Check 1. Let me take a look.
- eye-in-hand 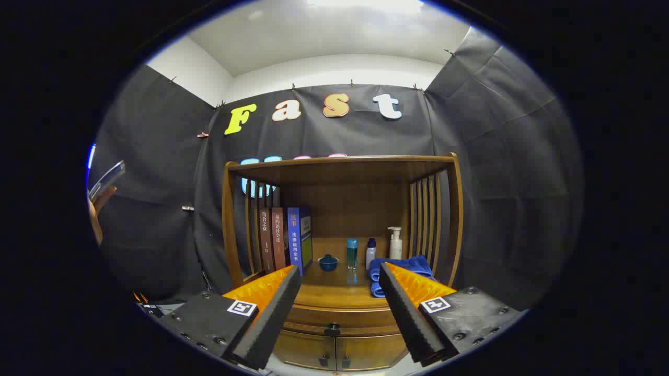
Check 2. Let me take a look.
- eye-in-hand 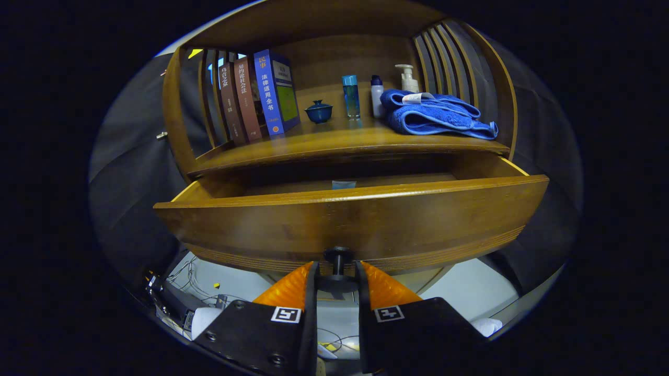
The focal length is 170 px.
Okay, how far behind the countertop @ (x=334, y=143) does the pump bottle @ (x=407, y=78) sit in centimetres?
By about 10.5 centimeters.
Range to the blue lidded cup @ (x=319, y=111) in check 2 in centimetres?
Approximately 36.3 centimeters.
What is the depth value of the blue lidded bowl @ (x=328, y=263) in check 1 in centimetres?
About 55.0 centimeters.
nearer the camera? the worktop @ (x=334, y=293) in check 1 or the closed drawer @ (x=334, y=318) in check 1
The closed drawer is nearer the lens.
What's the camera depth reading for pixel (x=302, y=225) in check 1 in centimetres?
That's 57.9 centimeters.
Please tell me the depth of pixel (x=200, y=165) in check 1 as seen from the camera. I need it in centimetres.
Its depth is about 105.9 centimeters.
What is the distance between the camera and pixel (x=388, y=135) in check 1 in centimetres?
I'd say 102.5 centimeters.
